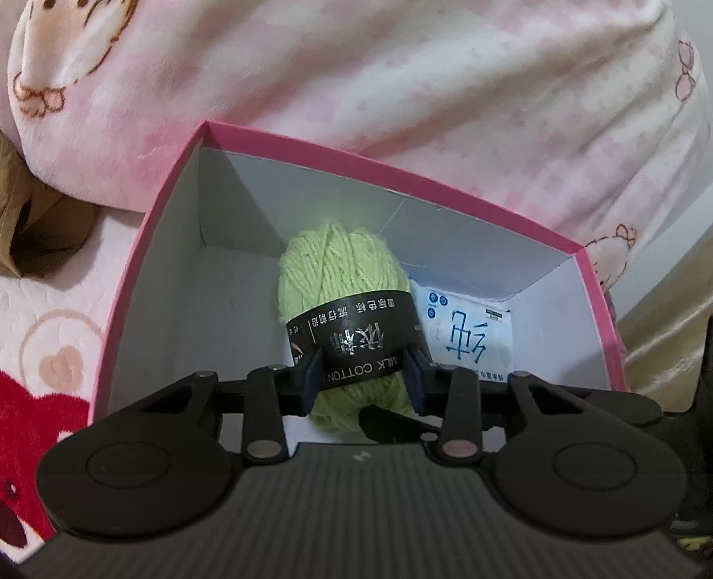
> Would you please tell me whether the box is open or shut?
The box is open at the top.
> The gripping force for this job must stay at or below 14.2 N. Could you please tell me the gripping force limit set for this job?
The gripping force limit is 14.2 N.
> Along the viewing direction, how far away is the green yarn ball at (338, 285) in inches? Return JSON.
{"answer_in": 6.4}
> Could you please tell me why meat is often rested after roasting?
Resting helps the meat hold on to its juices when it is carved.
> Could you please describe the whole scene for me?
A black gripper is holding a light green ball of yarn with a black label, over an open box with a pink rim and pale inside. A small white packet with blue writing also lies in the box. Around it are soft, pale pink patterned fabric and a red plush-looking item at the lower left.
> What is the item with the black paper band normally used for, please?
Knitting or crocheting.
